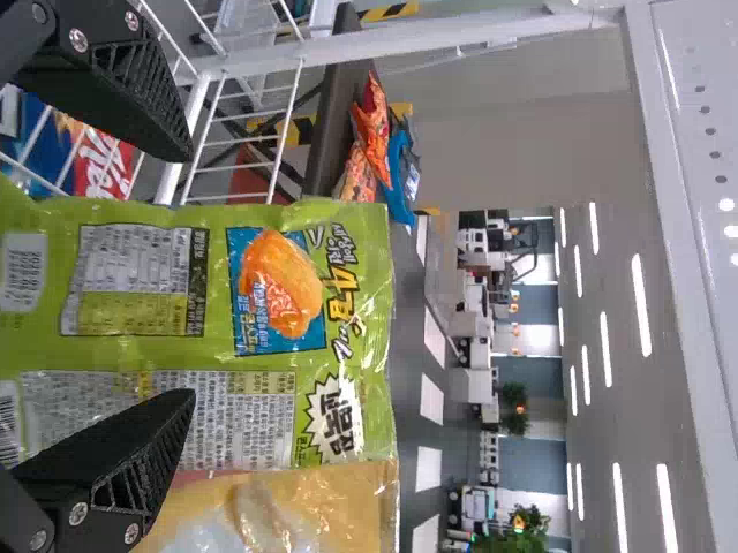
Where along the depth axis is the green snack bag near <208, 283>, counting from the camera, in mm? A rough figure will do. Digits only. 228
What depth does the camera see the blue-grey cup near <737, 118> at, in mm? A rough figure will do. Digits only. Can't see any blue-grey cup
